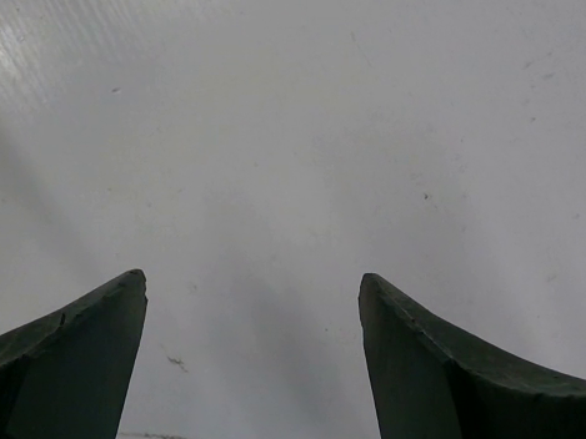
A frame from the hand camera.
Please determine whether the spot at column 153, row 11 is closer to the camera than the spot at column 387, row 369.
no
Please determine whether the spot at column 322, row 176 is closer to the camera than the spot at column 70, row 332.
no
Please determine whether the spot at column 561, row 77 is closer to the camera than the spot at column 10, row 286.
no
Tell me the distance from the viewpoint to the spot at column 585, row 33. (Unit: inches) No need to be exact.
I'd estimate 10 inches.
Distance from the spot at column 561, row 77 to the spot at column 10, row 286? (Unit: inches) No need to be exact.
12 inches or so.
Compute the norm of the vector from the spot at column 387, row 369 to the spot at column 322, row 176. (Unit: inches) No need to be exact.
It's about 6 inches.
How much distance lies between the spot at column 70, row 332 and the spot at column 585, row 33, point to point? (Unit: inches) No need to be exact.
I get 11 inches.
